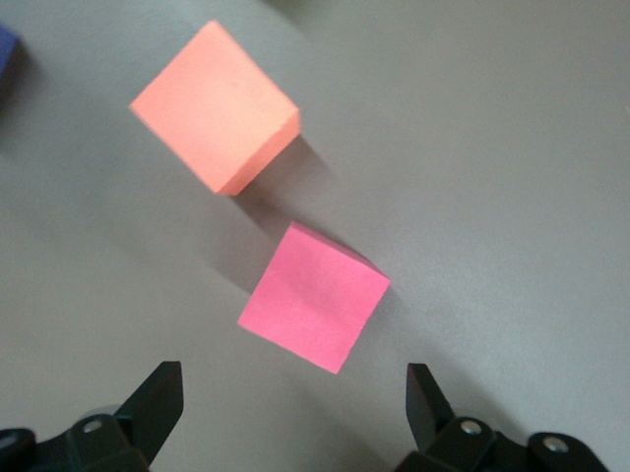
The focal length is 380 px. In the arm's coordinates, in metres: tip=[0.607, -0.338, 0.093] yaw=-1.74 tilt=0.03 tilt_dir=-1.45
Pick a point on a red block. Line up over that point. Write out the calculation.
Red block: at (315, 310)
Where the gripper would land: (296, 351)
Gap right in the image ≈ 0.011 m
Gap up in the image ≈ 0.022 m
Image right, in the arm's axes = (cos(yaw), sin(yaw)) = (cos(-1.74), sin(-1.74)) = (-0.168, -0.986)
Image up, in the arm's axes = (-sin(yaw), cos(yaw)) = (0.986, -0.168)
Move = gap right · image right + gap up · image up = 0.011 · (-0.168, -0.986) + 0.022 · (0.986, -0.168) = (0.020, -0.015) m
Target = tip + move = (0.607, -0.338) + (0.020, -0.015) = (0.627, -0.353) m
Distance to move = √(0.020² + (-0.015)²) = 0.025 m
Lined up before moving (within 0.02 m)? 0.025 ≥ 0.02, so no
